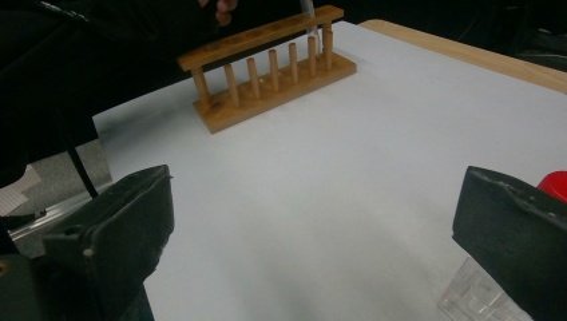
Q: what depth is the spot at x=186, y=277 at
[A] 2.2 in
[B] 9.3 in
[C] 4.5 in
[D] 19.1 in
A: B
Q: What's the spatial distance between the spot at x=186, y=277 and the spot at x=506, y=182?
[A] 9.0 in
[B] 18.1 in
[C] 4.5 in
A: A
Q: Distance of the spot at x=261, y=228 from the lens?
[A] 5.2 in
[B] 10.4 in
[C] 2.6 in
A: B
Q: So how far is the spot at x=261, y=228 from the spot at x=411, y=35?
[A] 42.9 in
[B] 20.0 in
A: B
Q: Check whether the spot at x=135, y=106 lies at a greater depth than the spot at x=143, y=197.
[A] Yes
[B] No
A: A
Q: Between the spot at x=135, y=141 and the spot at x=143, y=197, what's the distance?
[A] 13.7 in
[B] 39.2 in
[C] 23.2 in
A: A
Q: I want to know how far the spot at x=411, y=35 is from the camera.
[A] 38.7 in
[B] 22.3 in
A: B
